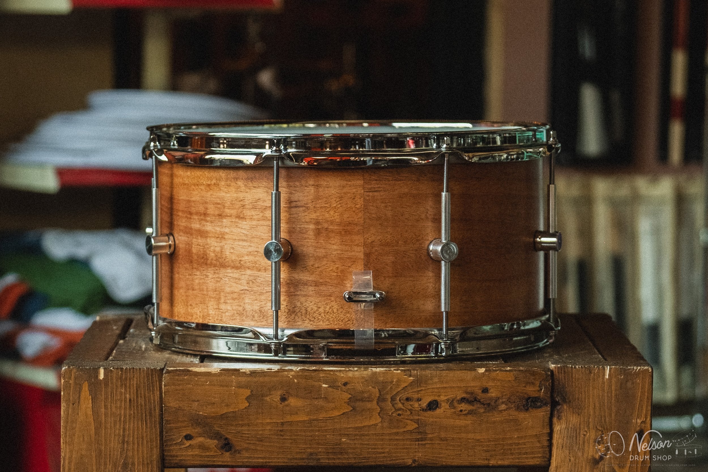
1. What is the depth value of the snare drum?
approximately 47.2 in
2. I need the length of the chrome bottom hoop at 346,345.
approximately 14.4 in
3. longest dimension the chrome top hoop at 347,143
approximately 14.4 in
